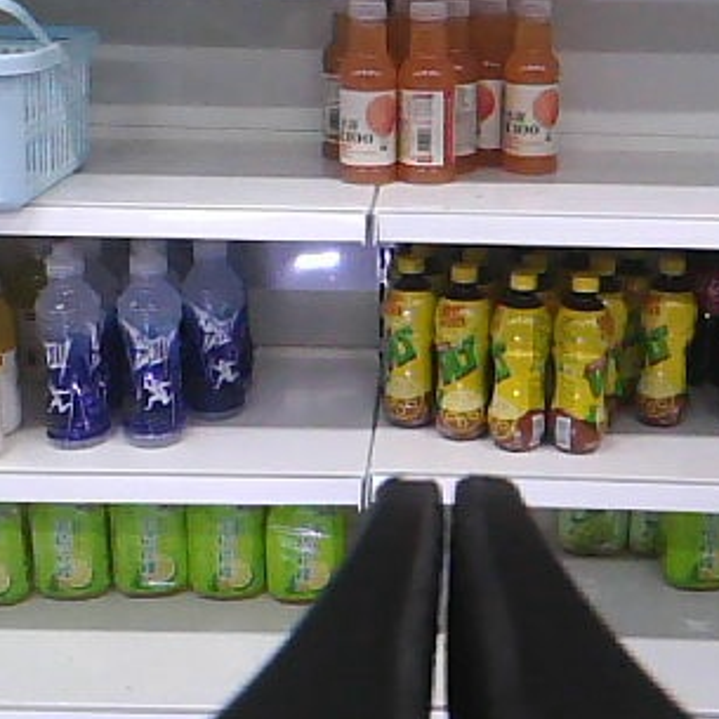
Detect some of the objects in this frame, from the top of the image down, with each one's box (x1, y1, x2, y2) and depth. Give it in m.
orange juice bottle: [398, 0, 457, 184], 1.054 m
green soda can: [28, 504, 111, 601], 1.448 m
green soda can: [186, 504, 266, 599], 1.205 m
green soda can: [264, 507, 347, 603], 1.191 m
green soda can: [556, 509, 629, 556], 1.306 m

